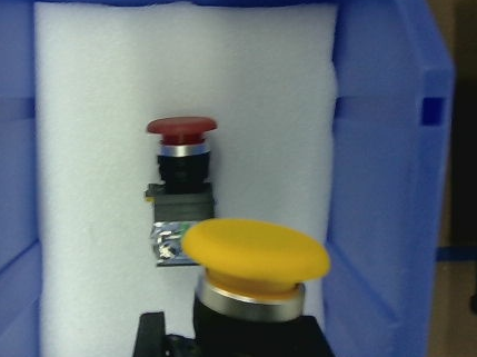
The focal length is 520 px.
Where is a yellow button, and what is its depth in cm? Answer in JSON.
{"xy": [257, 259], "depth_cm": 13.9}
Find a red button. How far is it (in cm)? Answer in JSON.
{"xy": [181, 129], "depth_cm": 26.2}
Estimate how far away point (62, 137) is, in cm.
29.9
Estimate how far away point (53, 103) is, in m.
0.297
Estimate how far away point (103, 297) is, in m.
0.310
